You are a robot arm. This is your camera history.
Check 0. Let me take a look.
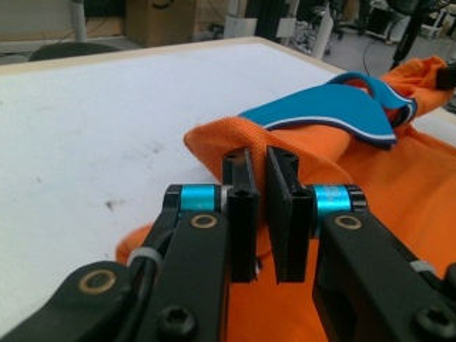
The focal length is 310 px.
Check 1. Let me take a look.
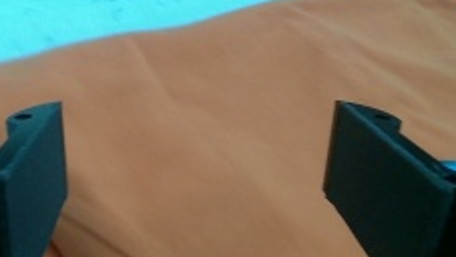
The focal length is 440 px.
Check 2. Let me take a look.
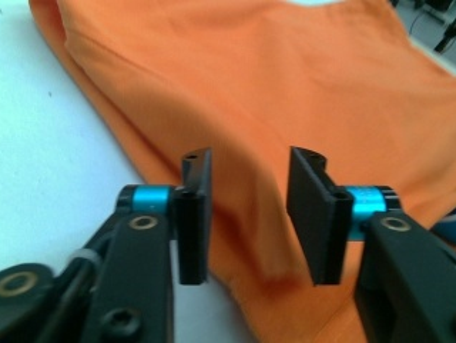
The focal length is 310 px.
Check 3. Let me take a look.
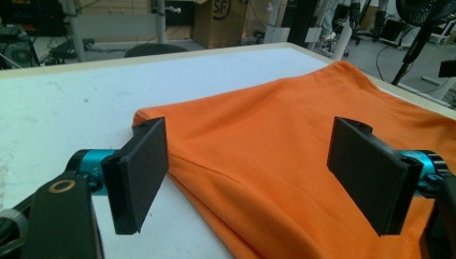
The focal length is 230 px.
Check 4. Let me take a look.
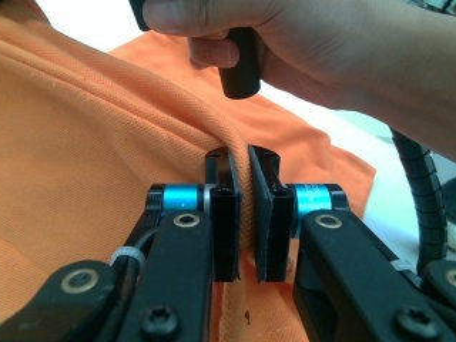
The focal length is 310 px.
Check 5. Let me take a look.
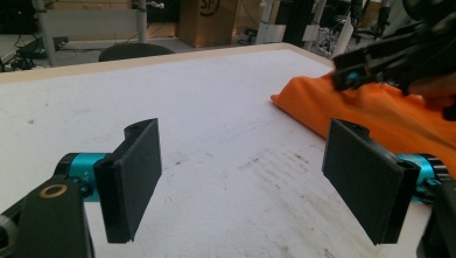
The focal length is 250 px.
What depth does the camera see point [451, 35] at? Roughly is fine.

Roughly 0.23 meters

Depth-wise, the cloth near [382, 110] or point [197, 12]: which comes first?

The cloth near [382, 110]

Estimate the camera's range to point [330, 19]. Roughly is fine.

Roughly 3.28 meters

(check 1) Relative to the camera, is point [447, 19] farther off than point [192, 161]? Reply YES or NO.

YES

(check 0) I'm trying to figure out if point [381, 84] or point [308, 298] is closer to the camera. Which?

Point [308, 298]

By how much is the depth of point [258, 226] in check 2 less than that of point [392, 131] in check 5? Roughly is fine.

0.17 meters

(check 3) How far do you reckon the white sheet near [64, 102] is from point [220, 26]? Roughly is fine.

Roughly 2.48 meters

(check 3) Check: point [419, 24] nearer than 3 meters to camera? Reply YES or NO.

YES

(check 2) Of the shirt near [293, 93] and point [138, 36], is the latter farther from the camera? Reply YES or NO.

NO

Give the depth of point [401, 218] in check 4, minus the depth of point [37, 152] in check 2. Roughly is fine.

0.14 meters

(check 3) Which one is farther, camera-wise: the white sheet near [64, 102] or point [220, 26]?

Point [220, 26]

